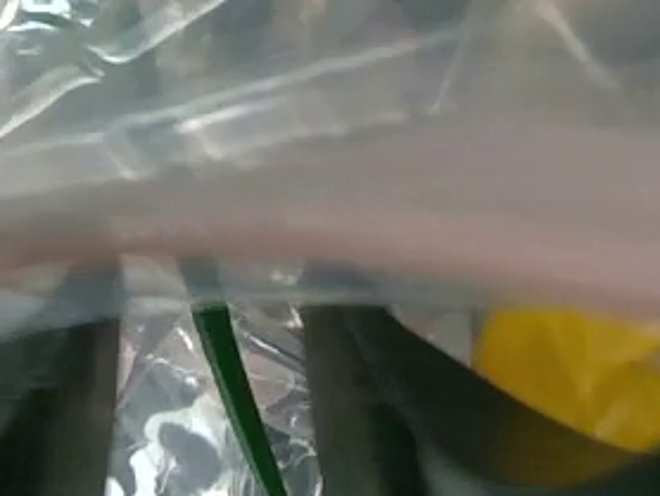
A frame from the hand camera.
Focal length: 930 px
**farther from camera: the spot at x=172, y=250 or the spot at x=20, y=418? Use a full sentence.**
Comparing how far the spot at x=172, y=250 and the spot at x=20, y=418 are from the camera, the farther is the spot at x=172, y=250.

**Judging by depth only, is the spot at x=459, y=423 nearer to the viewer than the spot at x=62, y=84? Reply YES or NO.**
YES

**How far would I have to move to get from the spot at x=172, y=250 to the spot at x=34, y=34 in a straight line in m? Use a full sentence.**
From the spot at x=172, y=250 to the spot at x=34, y=34 it is 0.049m.

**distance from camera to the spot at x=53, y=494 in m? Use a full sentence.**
Looking through the camera, the spot at x=53, y=494 is about 0.087m away.

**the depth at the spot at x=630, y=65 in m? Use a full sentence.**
Measured from the camera, the spot at x=630, y=65 is 0.151m away.

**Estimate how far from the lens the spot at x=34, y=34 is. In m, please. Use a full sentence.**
Judging by eye, the spot at x=34, y=34 is 0.167m from the camera.

